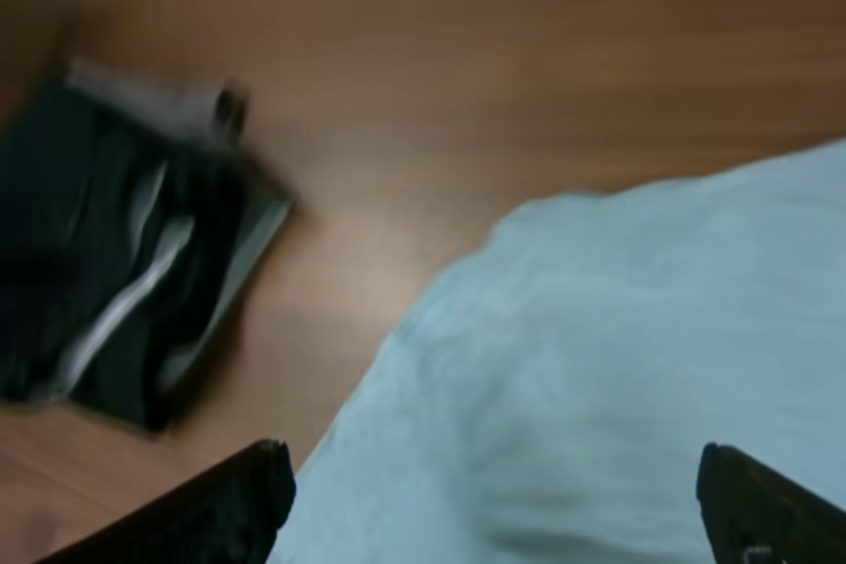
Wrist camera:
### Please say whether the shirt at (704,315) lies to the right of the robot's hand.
Yes

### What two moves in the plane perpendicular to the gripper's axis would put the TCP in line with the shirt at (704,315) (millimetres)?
Right by 131 mm, down by 83 mm

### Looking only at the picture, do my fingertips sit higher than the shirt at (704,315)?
No

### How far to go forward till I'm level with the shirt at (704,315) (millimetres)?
213 mm

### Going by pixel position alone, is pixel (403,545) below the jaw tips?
Yes

